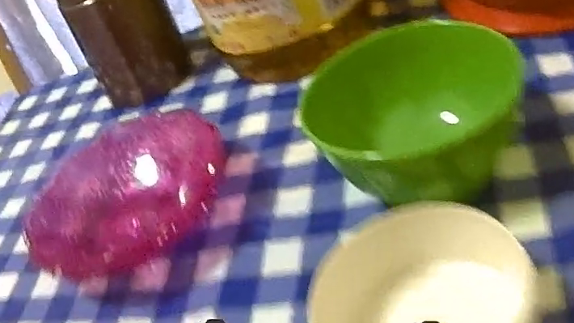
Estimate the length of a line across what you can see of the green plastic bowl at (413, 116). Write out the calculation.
Physical span ≈ 14.3 cm
Edges: (298, 112), (519, 112)
Span in pixels = 519 - 298 = 221 px
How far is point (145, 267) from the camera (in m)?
0.45
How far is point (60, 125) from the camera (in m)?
0.69
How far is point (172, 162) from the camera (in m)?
0.50
